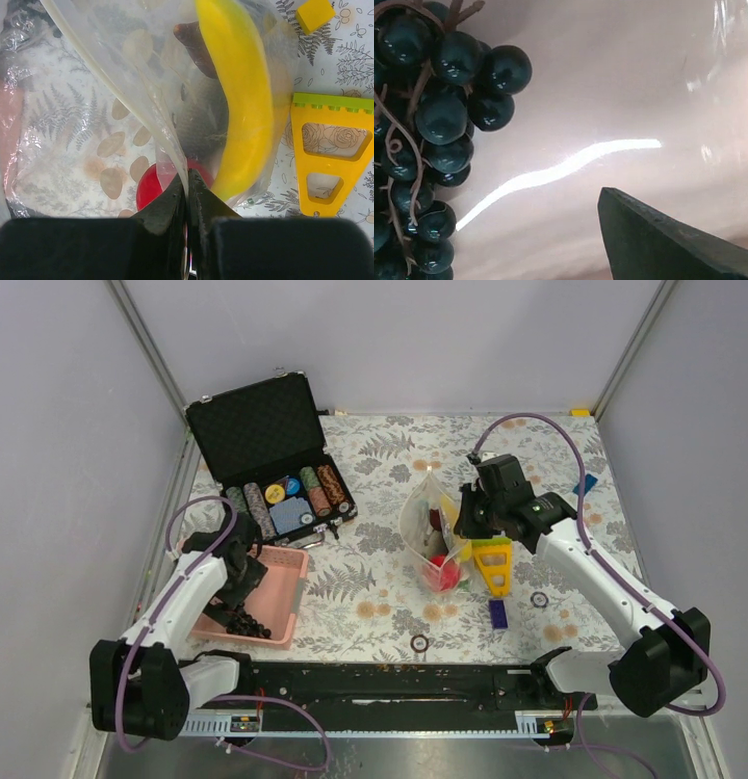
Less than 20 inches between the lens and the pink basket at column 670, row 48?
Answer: yes
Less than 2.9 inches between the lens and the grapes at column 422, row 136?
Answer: no
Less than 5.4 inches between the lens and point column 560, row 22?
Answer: no
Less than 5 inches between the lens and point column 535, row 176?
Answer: no
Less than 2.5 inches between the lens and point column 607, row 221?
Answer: no
